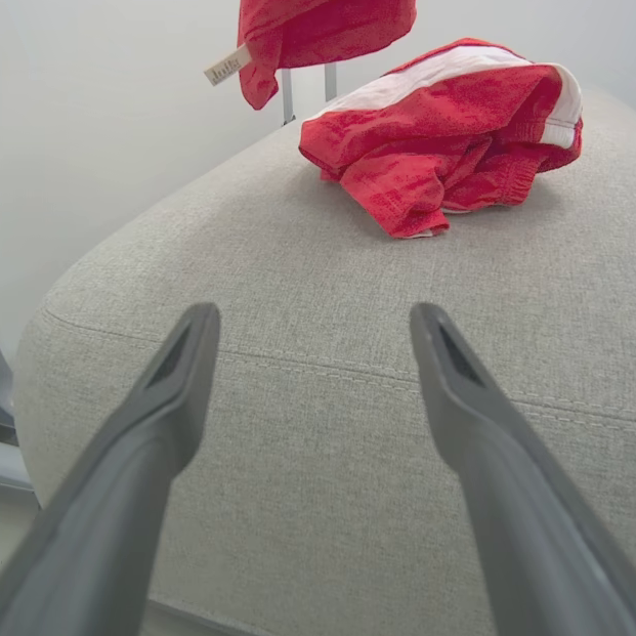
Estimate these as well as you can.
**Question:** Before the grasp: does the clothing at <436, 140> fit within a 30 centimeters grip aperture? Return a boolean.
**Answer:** true

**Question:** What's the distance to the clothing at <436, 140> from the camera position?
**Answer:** ~33.3 centimeters

